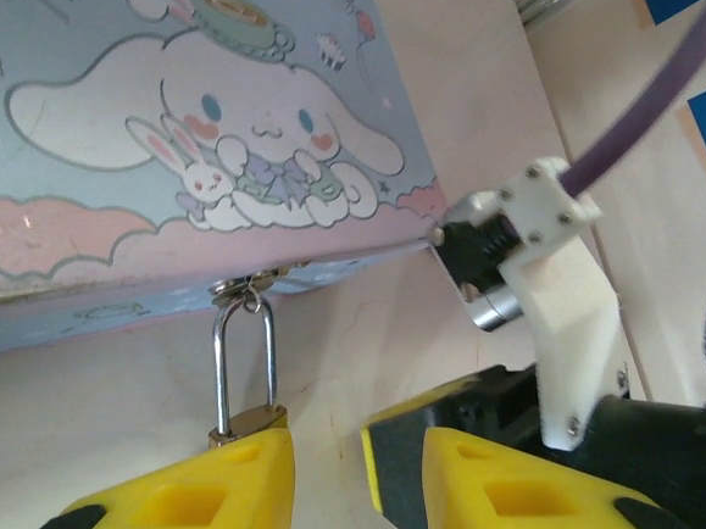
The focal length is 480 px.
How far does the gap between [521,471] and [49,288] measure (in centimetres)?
8.8

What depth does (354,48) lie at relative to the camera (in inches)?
7.48

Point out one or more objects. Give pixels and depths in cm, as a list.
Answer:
- padlock (249, 418): 16.9 cm
- pale blue cartoon box (204, 105): 12.8 cm

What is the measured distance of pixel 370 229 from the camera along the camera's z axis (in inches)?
6.30

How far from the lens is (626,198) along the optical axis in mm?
620

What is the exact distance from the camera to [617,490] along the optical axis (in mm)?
66

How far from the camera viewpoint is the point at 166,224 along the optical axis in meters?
0.109

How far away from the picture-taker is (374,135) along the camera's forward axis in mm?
180

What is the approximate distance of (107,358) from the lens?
160mm

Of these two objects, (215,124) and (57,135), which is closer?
(57,135)

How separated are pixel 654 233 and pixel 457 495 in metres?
0.645

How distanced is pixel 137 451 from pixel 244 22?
0.469ft

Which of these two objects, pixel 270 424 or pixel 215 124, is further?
pixel 270 424

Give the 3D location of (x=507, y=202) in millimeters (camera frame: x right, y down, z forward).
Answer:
(46, -18, 143)

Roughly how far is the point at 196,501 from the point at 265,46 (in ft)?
0.437

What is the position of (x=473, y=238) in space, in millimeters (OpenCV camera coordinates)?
(37, -8, 146)

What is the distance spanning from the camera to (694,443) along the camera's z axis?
117 millimetres

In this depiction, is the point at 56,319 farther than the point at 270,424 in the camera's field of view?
No
